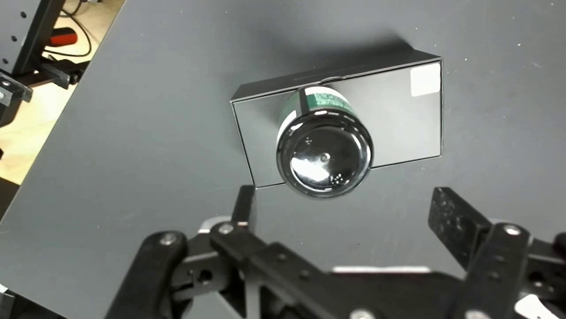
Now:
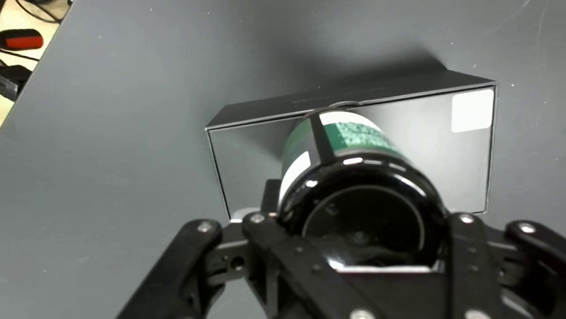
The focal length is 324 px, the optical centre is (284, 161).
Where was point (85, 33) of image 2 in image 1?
[129, 32]
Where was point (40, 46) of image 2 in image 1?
[75, 41]
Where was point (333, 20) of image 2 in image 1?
[323, 13]
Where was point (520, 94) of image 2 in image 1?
[472, 66]
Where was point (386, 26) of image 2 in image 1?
[364, 17]
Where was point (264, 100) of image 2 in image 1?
[271, 79]
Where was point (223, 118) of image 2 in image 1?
[241, 93]
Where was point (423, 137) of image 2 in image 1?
[391, 100]
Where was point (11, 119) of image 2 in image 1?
[71, 103]
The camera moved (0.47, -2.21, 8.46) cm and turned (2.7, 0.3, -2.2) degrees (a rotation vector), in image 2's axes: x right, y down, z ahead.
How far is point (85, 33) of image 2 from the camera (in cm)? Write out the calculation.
Match in image 1: (129, 32)
Lens distortion: small
With the camera's turn undone = (129, 32) rotated by (-2.7, -0.3, 2.2) degrees = (134, 43)
Shift in x = 134 - 85 = 49 px
Pixels from centre = 134 - 284 = -150 px
Depth = (focal length · move right - pixels from centre · move ahead) / shift = (324 · 0.47 - (-150) · 8.46) / 49 = (152.28 - (-1269)) / 49 = 1421.28 / 49 = 29.0 cm
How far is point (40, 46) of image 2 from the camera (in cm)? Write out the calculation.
Match in image 1: (75, 41)
Lens distortion: small
With the camera's turn undone = (75, 41) rotated by (-2.7, -0.3, 2.2) degrees = (81, 50)
Shift in x = 81 - 40 = 41 px
Pixels from centre = 81 - 284 = -203 px
Depth = (focal length · move right - pixels from centre · move ahead) / shift = (324 · 0.47 - (-203) · 8.46) / 41 = (152.28 - (-1717.38)) / 41 = 1869.66 / 41 = 45.6 cm
